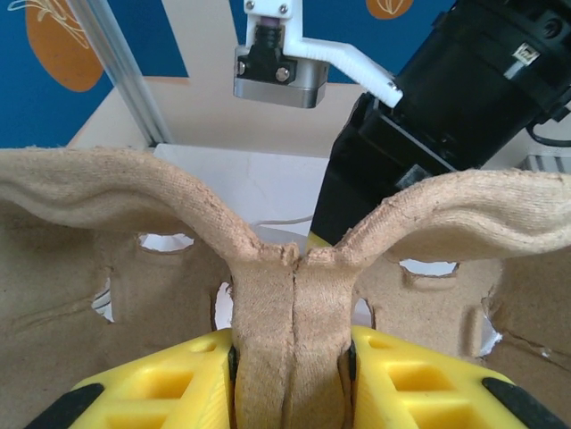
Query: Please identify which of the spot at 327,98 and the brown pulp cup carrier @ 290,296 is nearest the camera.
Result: brown pulp cup carrier @ 290,296
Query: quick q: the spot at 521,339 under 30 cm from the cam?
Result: yes
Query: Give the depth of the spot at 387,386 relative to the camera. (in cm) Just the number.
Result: 6.2
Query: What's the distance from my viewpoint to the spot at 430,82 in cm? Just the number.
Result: 14.1
